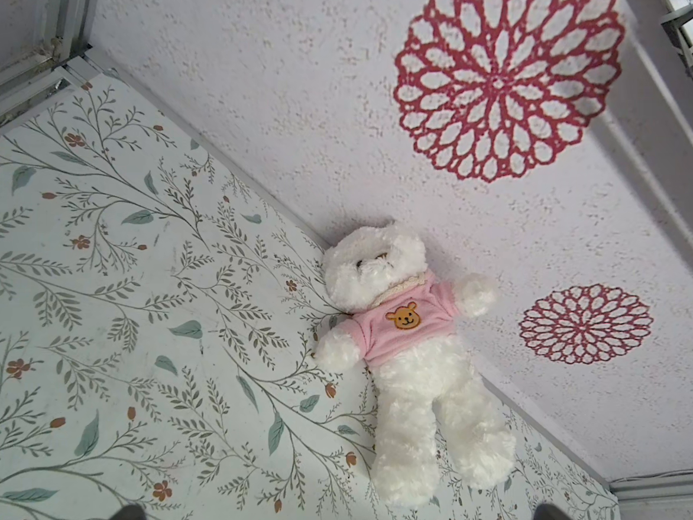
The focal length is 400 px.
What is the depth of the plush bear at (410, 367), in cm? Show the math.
Physical size ≈ 29.4 cm
Edge pixels: (394, 224), (427, 502)
Size in pixels = √((427 − 394)² + (502 − 224)²) = 280 px
Distance = focal length × physical size ÷ size in pixels = 400 × 29.4 ÷ 280 = 42.0 cm
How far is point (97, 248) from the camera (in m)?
0.357
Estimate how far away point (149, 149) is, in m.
0.431
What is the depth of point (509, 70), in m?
0.384
